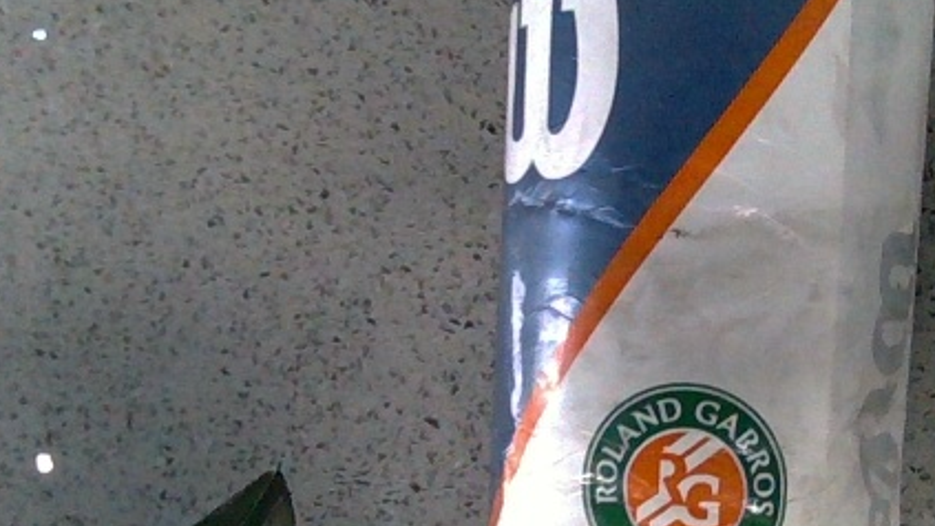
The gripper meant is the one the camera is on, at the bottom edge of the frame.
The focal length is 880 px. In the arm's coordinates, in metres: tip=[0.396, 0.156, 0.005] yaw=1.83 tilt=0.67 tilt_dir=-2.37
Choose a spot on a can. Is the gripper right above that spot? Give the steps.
Can: at (719, 36)
Spot straight below the gripper: (690, 475)
Gap right in the image ≈ 0.005 m
Gap up in the image ≈ 0.061 m
Image right, in the arm's axes = (cos(yaw), sin(yaw)) = (cos(1.83), sin(1.83)) = (-0.256, 0.967)
Image up, in the arm's axes = (-sin(yaw), cos(yaw)) = (-0.967, -0.256)
Move = gap right * image right + gap up * image up = 0.005 * (-0.256, 0.967) + 0.061 * (-0.967, -0.256) = (-0.060, -0.011) m
Target = tip + move = (0.396, 0.156) + (-0.060, -0.011) = (0.336, 0.145) m
Distance to move = sqrt((-0.060)^2 + (-0.011)^2) = 0.061 m
Lined up (within 0.02 m)? 0.061 >= 0.02, so no
